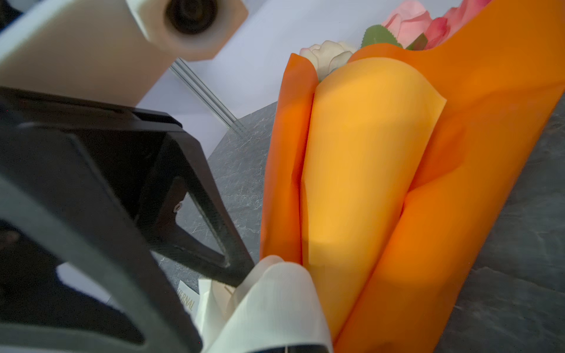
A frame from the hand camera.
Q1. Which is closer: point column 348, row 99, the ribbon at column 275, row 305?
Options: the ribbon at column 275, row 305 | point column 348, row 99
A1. the ribbon at column 275, row 305

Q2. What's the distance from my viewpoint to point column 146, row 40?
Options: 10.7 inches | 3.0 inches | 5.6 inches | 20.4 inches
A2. 3.0 inches

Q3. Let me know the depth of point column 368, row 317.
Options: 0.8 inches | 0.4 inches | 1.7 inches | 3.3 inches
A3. 3.3 inches

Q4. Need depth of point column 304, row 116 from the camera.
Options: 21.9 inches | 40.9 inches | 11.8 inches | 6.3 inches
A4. 6.3 inches

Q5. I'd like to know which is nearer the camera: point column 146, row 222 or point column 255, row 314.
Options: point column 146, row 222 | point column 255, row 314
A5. point column 255, row 314

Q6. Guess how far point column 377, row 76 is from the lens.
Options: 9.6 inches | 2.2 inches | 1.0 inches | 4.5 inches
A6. 4.5 inches

